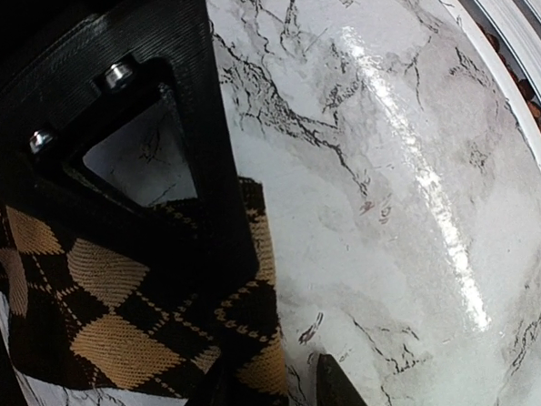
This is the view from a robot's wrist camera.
distance from the surface at [263, 8] to the surface at [289, 55] is roughly 1 inch
Along the camera's viewing axis, the surface at [354, 243] is 4 inches out.
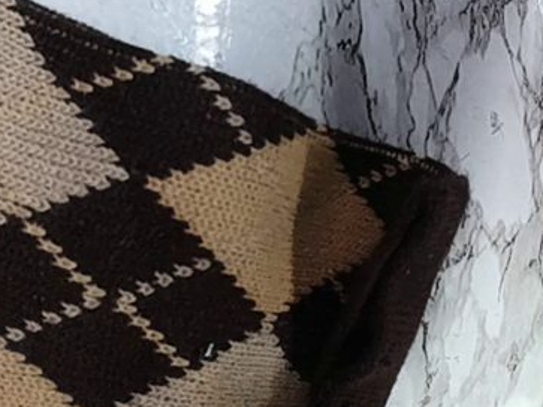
distance from the surface at [436, 383] to the surface at [458, 95] is roughly 3 inches
Along the camera's viewing axis, the surface at [280, 219] is 3 inches out.
